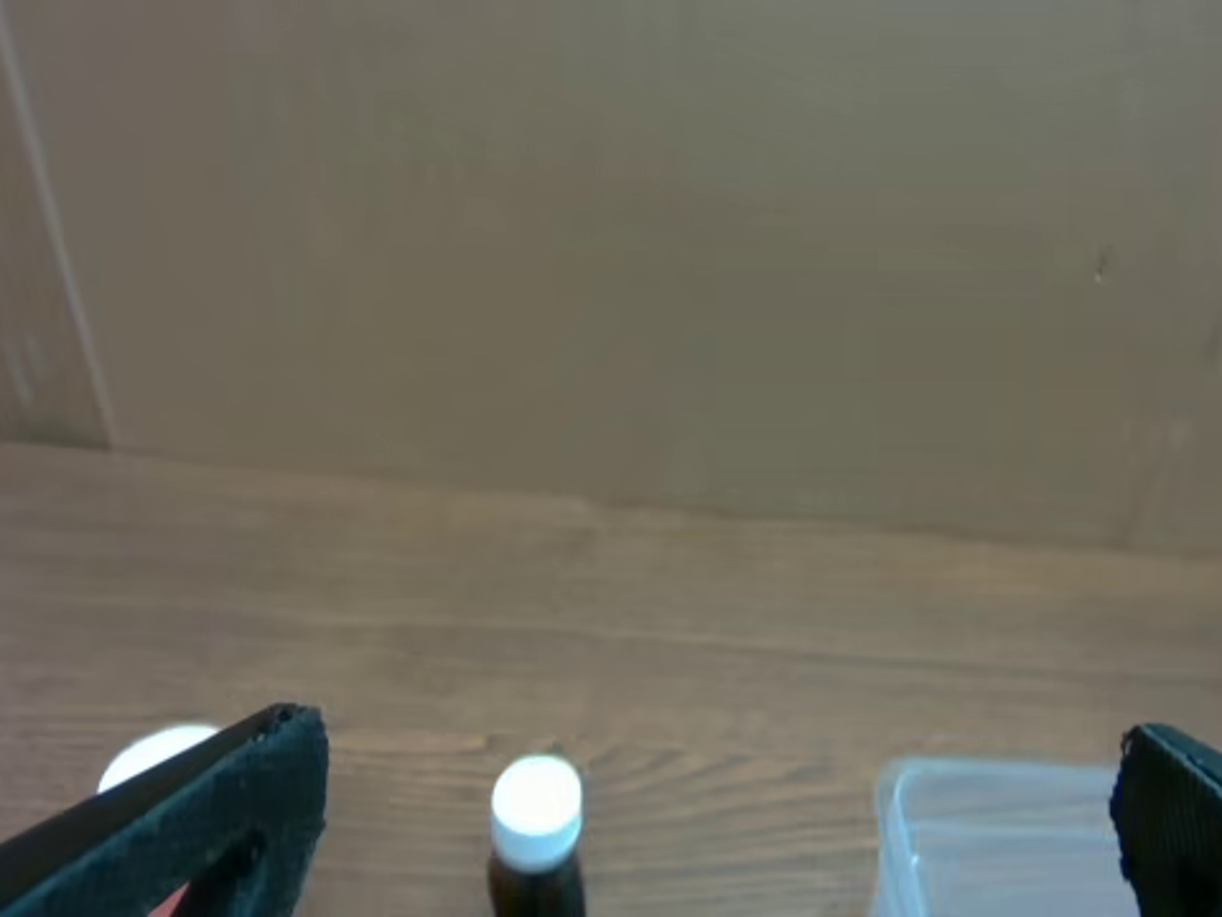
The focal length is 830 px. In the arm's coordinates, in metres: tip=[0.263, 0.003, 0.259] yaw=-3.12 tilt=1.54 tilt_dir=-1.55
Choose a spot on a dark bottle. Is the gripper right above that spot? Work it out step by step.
Dark bottle: pixel (538, 803)
Where the gripper would land: below the picture
Gap right in the picture ≈ -0.037 m
Gap up in the picture ≈ 0.118 m
Picture right, in the arm's axes = (cos(yaw), sin(yaw)) = (cos(-3.12), sin(-3.12)) = (-1.000, -0.022)
Picture up, in the arm's axes = (-sin(yaw), cos(yaw)) = (0.022, -1.000)
Move = gap right × picture right + gap up × picture up = -0.037 × (-1.000, -0.022) + 0.118 × (0.022, -1.000) = (0.040, -0.117) m
Target = tip + move = (0.263, 0.003) + (0.040, -0.117) = (0.303, -0.114) m
Length of the move = √(0.040² + (-0.117)²) = 0.124 m
Lined up (within 0.02 m)? 0.124 ≥ 0.02, so no
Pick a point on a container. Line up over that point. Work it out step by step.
Container: pixel (996, 826)
Where the gripper would land: below the picture
Gap right in the picture ≈ 0.141 m
Gap up in the picture ≈ 0.159 m
Picture right, in the arm's axes = (cos(yaw), sin(yaw)) = (cos(-3.12), sin(-3.12)) = (-1.000, -0.022)
Picture up, in the arm's axes = (-sin(yaw), cos(yaw)) = (0.022, -1.000)
Move = gap right × picture right + gap up × picture up = 0.141 × (-1.000, -0.022) + 0.159 × (0.022, -1.000) = (-0.138, -0.162) m
Target = tip + move = (0.263, 0.003) + (-0.138, -0.162) = (0.125, -0.159) m
Length of the move = √((-0.138)² + (-0.162)²) = 0.213 m
Lined up already (within 0.02 m)? 0.213 ≥ 0.02, so no
